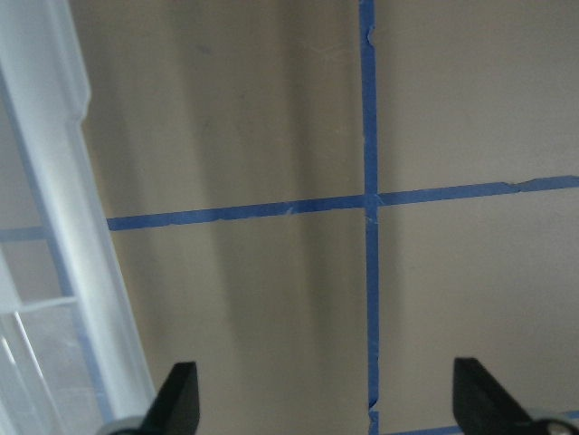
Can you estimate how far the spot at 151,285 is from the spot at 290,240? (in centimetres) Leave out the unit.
11.4
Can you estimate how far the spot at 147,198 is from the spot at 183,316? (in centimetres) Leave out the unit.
10.2
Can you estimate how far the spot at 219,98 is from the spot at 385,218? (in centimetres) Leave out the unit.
14.9
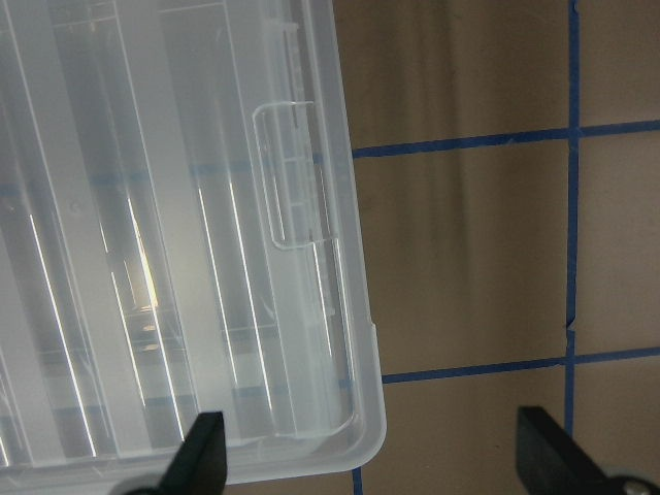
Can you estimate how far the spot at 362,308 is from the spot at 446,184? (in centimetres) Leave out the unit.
20.4
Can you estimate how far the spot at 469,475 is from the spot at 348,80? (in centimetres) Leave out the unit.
45.2
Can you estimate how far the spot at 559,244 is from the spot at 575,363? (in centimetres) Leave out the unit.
13.6
